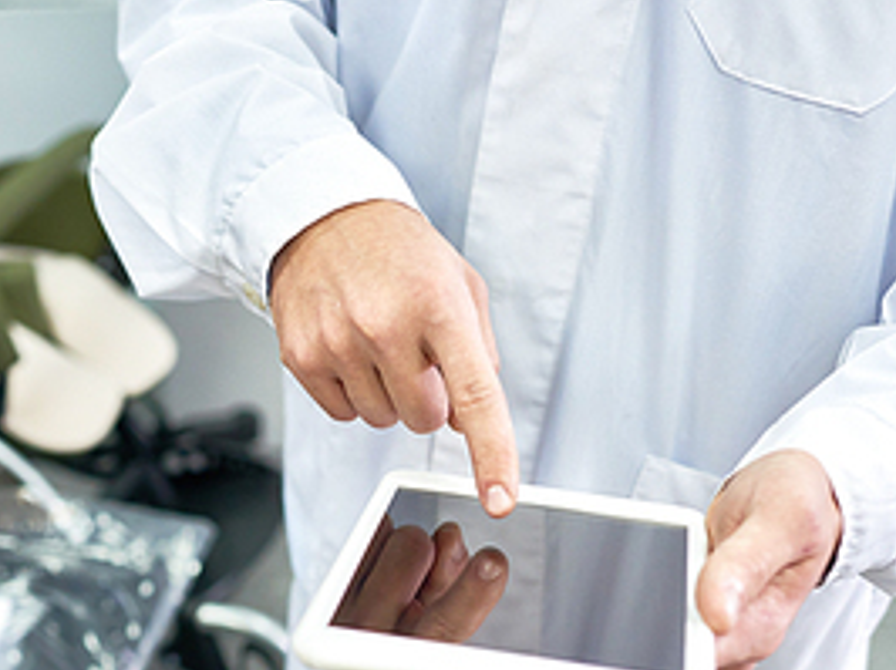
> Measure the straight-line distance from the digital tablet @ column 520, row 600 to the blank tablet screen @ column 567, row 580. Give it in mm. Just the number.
41
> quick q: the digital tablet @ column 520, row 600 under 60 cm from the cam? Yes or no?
No.
